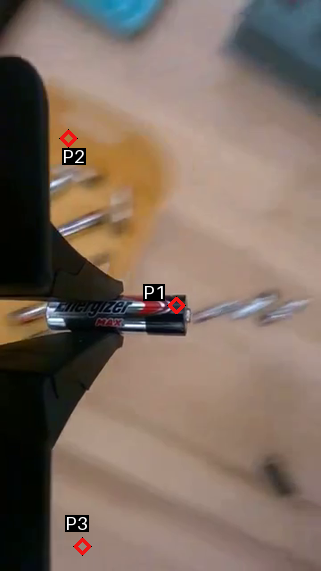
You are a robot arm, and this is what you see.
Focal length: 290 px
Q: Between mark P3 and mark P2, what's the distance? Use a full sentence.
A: The distance of mark P3 from mark P2 is about 0.365 m.
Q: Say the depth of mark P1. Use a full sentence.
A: The distance between the lens and mark P1 is 0.095 m.
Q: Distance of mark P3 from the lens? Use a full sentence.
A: The z-distance from the camera to mark P3 is 0.249 m.
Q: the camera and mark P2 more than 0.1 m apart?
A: Yes.
